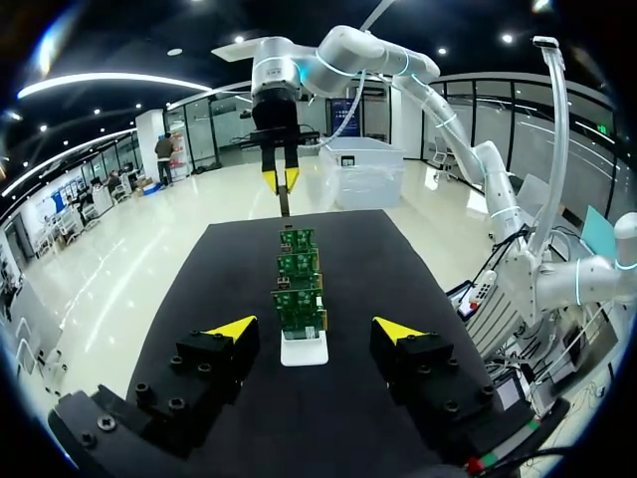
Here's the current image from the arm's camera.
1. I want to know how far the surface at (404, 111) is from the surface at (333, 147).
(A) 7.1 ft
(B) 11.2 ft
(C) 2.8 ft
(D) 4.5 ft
B
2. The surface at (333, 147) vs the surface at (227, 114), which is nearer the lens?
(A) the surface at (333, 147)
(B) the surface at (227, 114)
A
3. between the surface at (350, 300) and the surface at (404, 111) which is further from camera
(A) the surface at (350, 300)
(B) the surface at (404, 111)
B
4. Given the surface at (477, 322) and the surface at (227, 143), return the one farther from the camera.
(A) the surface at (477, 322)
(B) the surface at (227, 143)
B
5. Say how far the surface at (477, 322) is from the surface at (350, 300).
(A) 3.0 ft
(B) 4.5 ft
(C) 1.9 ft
C
